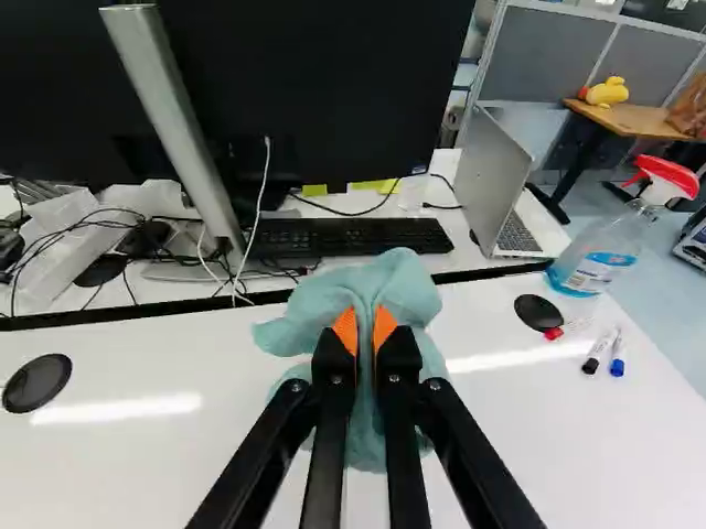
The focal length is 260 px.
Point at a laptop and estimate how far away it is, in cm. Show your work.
Pixel: (487, 190)
Edge pixels: (470, 122), (529, 257)
Apparent size = √((529 - 470)² + (257 - 122)²) = 147 px
True size ≈ 35.4 cm
Depth = focal length · true size / apparent size = 260 · 35.4 / 147 = 62.6 cm
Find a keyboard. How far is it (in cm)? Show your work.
Pixel: (280, 237)
Edge pixels: (255, 238), (447, 236)
Apparent size = √((447 - 255)² + (238 - 236)²) = 192 px
True size ≈ 41.5 cm
Depth = focal length · true size / apparent size = 260 · 41.5 / 192 = 56.2 cm
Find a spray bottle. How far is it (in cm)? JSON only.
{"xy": [603, 250], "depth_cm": 45.5}
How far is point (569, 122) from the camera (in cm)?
206.6
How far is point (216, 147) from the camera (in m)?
0.43
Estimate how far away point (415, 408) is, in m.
0.12
